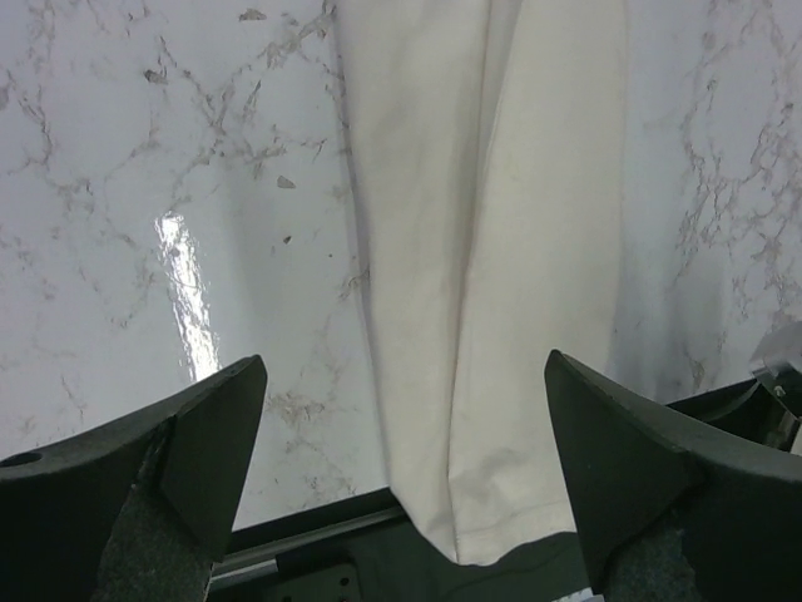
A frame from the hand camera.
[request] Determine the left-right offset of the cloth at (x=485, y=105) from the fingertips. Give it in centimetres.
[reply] right: 5.1 centimetres
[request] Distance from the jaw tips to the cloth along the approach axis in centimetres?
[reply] about 21.5 centimetres
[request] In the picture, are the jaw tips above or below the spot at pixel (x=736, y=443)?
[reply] above
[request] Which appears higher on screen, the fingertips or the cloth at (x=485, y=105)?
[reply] the cloth at (x=485, y=105)
